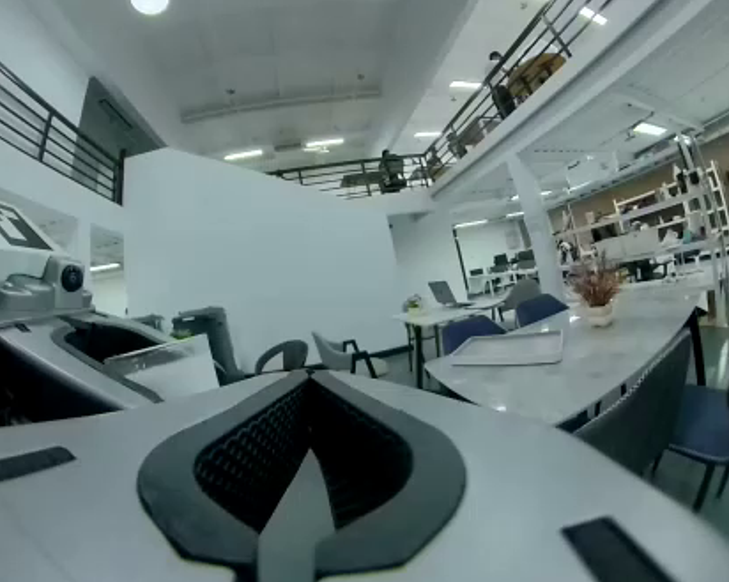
closest between the point at [257, 39] and the point at [407, 271]:
the point at [257, 39]
farther from lens, the point at [128, 223] or the point at [301, 144]:
the point at [301, 144]
proximity winner the point at [298, 117] vs the point at [87, 117]:
the point at [87, 117]
the point at [114, 213] depth from viewpoint:
2.57 metres
